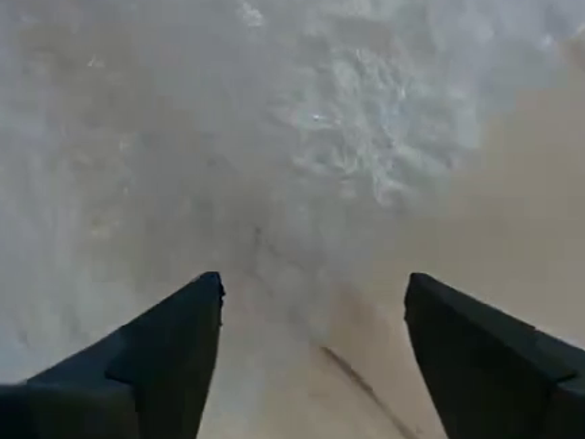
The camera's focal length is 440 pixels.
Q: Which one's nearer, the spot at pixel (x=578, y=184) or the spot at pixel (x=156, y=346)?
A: The spot at pixel (x=156, y=346).
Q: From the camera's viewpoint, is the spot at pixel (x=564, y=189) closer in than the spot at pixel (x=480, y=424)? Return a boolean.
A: False
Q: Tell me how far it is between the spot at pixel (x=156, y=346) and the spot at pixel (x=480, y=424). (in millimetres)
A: 56mm.
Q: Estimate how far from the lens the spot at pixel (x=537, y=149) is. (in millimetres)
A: 104mm.
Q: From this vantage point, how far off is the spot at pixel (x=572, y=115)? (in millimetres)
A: 102mm.
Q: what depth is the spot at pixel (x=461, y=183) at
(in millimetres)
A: 108mm.
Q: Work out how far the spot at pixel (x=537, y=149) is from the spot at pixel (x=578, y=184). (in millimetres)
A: 13mm.
